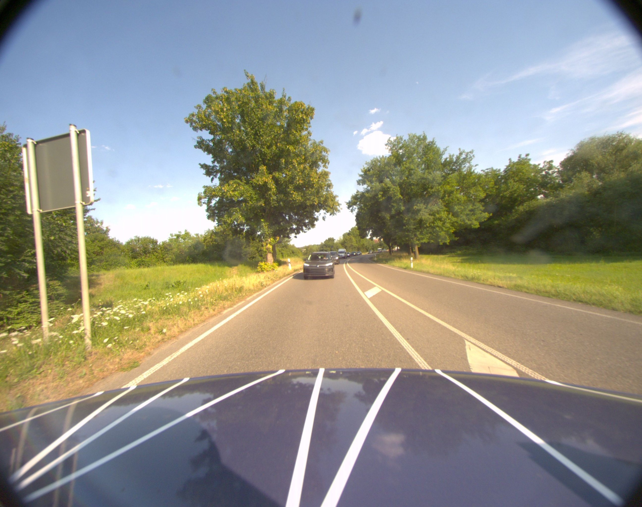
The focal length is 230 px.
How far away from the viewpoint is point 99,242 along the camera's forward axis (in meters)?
22.3

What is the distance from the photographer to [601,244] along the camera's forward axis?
2609 centimetres

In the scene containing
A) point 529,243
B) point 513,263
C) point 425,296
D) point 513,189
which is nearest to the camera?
point 425,296

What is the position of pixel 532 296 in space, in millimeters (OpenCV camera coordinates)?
(7059, 1358, 7555)

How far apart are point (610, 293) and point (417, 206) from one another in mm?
19086

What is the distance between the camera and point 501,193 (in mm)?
42796

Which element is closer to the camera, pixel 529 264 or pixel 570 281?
pixel 570 281

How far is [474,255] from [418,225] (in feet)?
65.4

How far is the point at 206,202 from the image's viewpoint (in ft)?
52.4

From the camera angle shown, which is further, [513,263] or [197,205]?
[513,263]

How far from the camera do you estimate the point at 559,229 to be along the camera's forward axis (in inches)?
1185

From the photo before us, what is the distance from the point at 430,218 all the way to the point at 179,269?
2279 centimetres

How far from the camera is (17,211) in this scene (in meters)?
4.71

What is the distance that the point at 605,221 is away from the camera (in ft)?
82.7

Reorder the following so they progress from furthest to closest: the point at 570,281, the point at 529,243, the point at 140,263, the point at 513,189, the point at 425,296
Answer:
the point at 513,189
the point at 529,243
the point at 140,263
the point at 570,281
the point at 425,296

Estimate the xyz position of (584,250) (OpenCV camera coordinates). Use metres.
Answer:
(31.11, -0.66, 26.74)

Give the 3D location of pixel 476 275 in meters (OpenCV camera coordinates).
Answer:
(8.49, 1.05, 12.43)

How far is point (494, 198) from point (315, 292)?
52709mm

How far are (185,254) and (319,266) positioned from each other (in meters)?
22.6

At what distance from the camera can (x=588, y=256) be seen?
23.2 metres

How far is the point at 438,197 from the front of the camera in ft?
85.3

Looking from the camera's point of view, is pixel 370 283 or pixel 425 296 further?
pixel 370 283

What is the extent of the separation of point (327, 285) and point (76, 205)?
9.12 metres
